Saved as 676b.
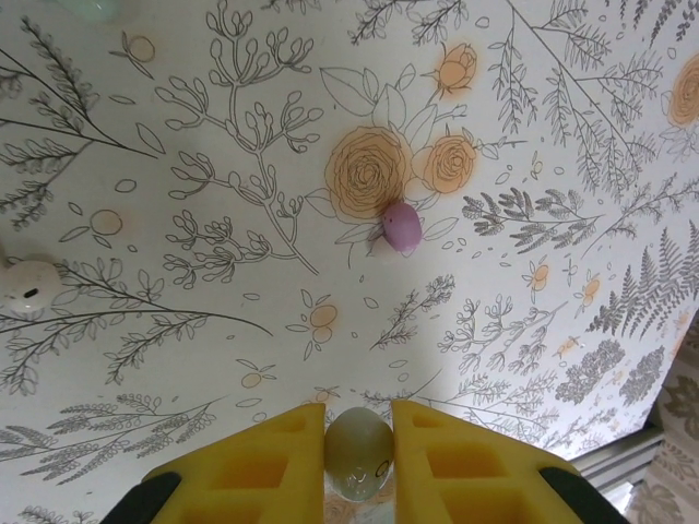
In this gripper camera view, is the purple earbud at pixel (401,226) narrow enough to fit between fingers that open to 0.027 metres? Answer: yes
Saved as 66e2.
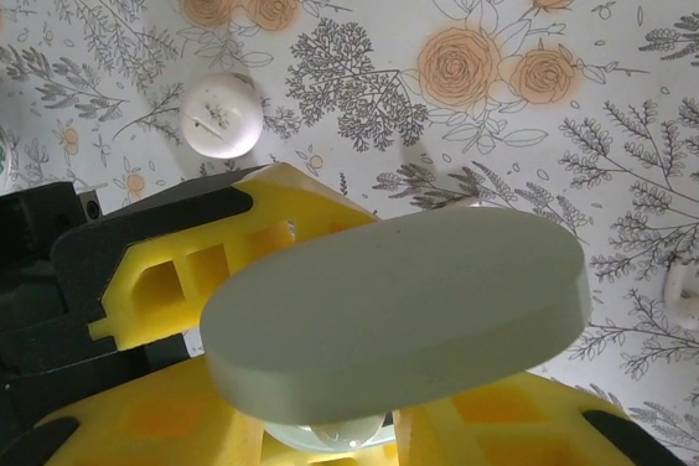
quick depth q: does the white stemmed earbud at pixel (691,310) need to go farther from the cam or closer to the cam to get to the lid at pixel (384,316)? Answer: closer
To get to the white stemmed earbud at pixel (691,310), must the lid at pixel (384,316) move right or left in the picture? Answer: right
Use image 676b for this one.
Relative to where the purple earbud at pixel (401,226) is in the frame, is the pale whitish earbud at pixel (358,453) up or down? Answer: down
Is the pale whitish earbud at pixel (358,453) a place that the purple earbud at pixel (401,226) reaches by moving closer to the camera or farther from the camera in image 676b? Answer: closer
